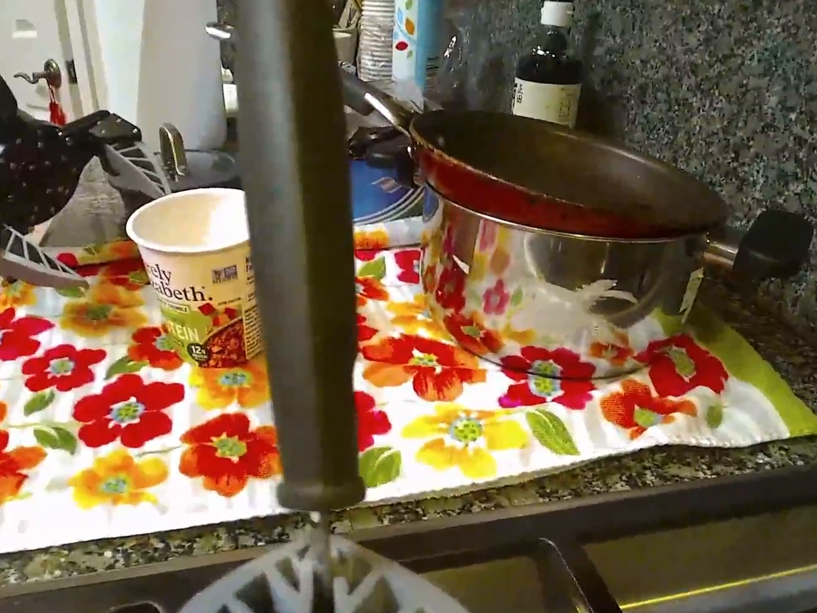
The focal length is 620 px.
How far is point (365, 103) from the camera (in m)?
0.434
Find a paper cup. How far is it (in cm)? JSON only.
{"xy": [189, 288], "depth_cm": 36.7}
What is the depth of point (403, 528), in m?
0.283
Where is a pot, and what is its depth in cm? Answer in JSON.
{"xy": [511, 288], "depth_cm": 36.7}
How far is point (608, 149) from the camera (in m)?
0.462
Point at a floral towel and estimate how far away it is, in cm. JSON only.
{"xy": [75, 432], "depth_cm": 35.4}
